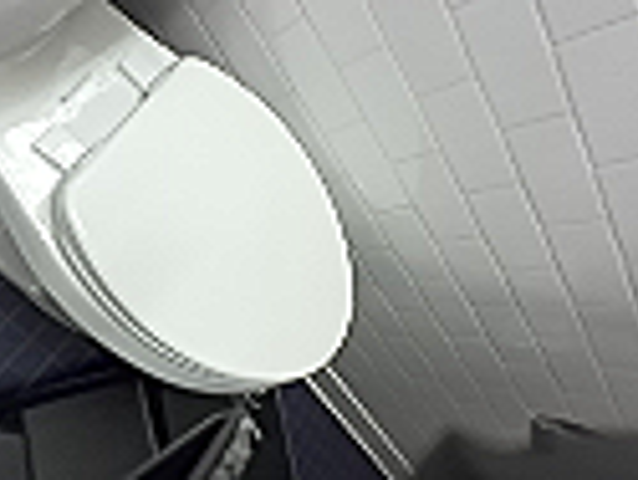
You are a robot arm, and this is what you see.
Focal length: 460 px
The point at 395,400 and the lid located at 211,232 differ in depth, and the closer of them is the lid located at 211,232.
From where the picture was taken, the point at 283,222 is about 0.640 metres away.
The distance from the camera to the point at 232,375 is 0.552 metres.
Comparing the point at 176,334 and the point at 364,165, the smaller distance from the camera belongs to the point at 176,334.
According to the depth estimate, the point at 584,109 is 0.510 metres from the camera.
